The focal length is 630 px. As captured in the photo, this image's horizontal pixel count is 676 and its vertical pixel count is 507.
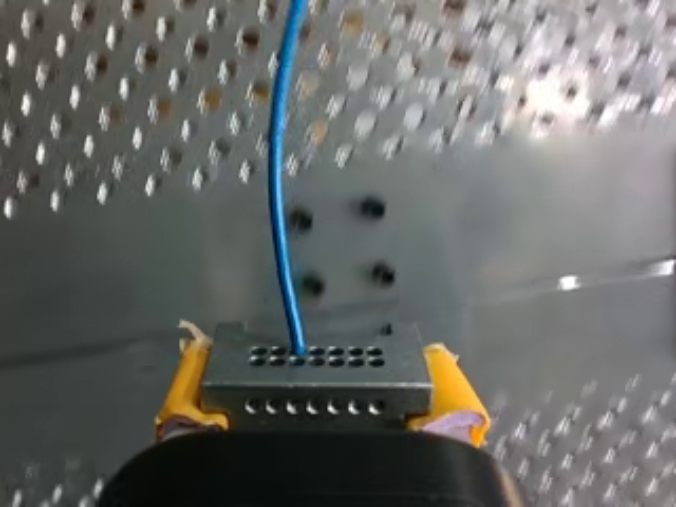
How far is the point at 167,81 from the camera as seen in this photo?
0.817 feet

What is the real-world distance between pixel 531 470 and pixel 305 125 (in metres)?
0.184

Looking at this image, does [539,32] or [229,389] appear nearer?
[229,389]

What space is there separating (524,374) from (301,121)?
5.73 inches

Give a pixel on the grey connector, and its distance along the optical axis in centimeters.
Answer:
(313, 374), 10.4 centimeters

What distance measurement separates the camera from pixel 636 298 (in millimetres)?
276

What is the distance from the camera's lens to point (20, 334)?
0.267 metres

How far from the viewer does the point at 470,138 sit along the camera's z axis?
0.259 metres

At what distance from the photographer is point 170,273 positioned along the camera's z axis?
0.264 meters

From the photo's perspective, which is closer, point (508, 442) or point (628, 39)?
point (628, 39)

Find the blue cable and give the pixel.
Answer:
(275, 180)

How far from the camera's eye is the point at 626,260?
0.894ft

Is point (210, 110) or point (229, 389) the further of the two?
point (210, 110)

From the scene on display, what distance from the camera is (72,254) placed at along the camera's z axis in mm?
261

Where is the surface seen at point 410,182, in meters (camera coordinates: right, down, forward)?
(0.030, -0.029, 0.261)

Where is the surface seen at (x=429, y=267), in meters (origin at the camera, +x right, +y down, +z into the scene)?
(0.039, 0.006, 0.269)

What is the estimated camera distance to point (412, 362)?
10.8cm

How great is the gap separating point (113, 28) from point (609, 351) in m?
0.244

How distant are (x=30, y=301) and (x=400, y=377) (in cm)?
21.3
